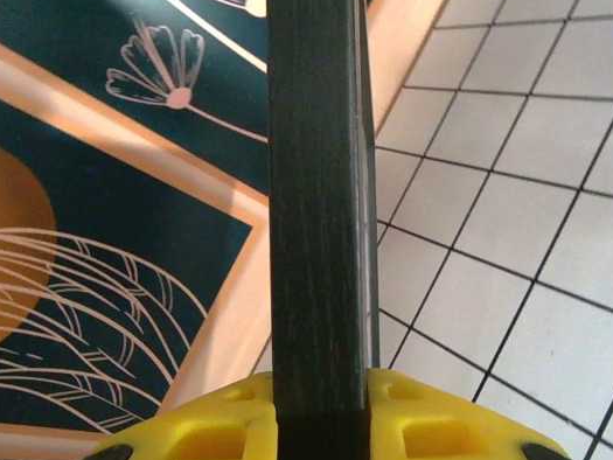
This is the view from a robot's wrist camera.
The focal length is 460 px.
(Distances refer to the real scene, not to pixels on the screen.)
the spot at pixel (572, 311) → the spot at pixel (204, 321) length ... 16 inches
the spot at pixel (204, 321)-the spot at pixel (433, 444) closer to camera ... The spot at pixel (433, 444)
the spot at pixel (556, 325) z distance from camera ... 16 inches
depth at the spot at pixel (19, 369) ... 19 inches
